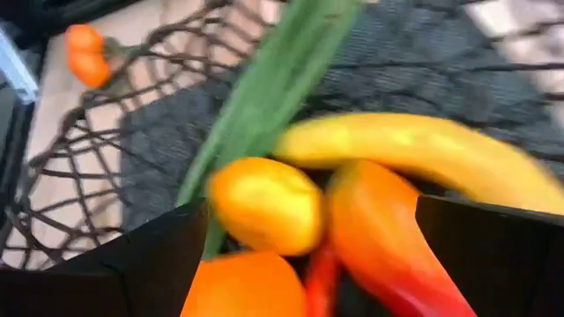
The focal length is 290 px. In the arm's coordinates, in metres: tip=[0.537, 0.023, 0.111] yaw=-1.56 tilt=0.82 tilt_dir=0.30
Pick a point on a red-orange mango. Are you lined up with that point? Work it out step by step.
Red-orange mango: pixel (379, 233)
Where the gripper would land if lowered vertically: (334, 229)
Gap right in the image ≈ 0.023 m
Gap up in the image ≈ -0.004 m
Image right, in the arm's axes = (cos(yaw), sin(yaw)) = (cos(-1.56), sin(-1.56)) = (0.011, -1.000)
Image up, in the arm's axes = (-sin(yaw), cos(yaw)) = (1.000, 0.011)
Move = gap right · image right + gap up · image up = 0.023 · (0.011, -1.000) + (-0.004) · (1.000, 0.011) = (-0.004, -0.023) m
Goal = tip + move = (0.537, 0.023) + (-0.004, -0.023) = (0.533, 0.000) m
Distance to move = √((-0.004)² + (-0.023)²) = 0.023 m
Lined up (within 0.02 m)? 0.023 ≥ 0.02, so no
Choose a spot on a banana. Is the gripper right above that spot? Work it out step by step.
Banana: pixel (414, 154)
Where the gripper would land if lowered vertically: (334, 229)
Gap right in the image ≈ 0.045 m
Gap up in the image ≈ 0.036 m
Image right, in the arm's axes = (cos(yaw), sin(yaw)) = (cos(-1.56), sin(-1.56)) = (0.011, -1.000)
Image up, in the arm's axes = (-sin(yaw), cos(yaw)) = (1.000, 0.011)
Move = gap right · image right + gap up · image up = 0.045 · (0.011, -1.000) + 0.036 · (1.000, 0.011) = (0.036, -0.045) m
Goal = tip + move = (0.537, 0.023) + (0.036, -0.045) = (0.573, -0.022) m
Distance to move = √(0.036² + (-0.045)²) = 0.058 m
Lined up (within 0.02 m)? 0.058 ≥ 0.02, so no
